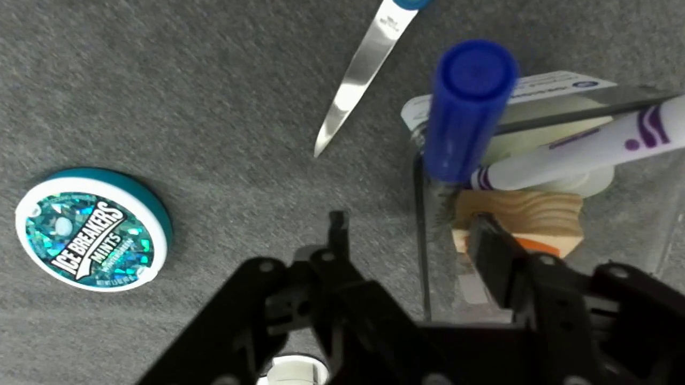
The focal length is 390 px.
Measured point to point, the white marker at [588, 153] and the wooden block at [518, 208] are 0.04 m apart.
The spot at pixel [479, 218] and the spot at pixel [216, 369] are 0.12 m apart.
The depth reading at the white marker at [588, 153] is 0.13 m.
